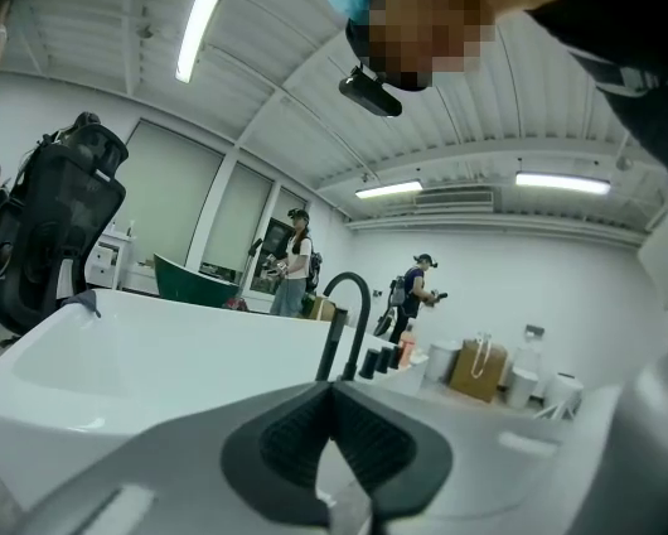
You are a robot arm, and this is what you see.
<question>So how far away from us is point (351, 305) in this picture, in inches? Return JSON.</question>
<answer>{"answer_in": 165.3}</answer>
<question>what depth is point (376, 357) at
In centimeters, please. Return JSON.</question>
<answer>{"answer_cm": 48.6}</answer>
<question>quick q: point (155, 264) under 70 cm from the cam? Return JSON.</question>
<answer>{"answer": false}</answer>
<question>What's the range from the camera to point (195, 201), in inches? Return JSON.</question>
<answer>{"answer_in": 97.1}</answer>
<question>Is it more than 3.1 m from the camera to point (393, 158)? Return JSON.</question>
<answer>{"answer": false}</answer>
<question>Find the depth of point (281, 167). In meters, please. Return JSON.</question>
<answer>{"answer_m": 3.070}</answer>
